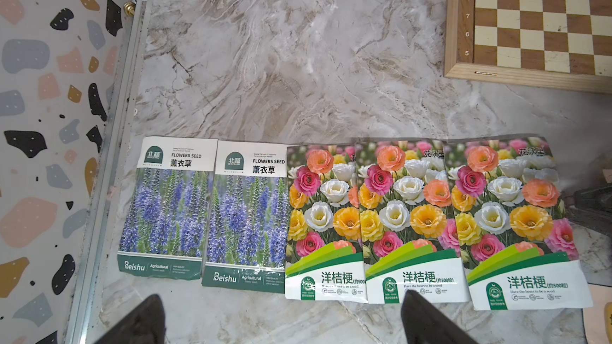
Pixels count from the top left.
The estimated depth of the chessboard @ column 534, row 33 from the camera is 28.9 cm.
Aiming the tool tip at the chessboard without moving forward requires 30.3 cm right and 9.6 cm up.
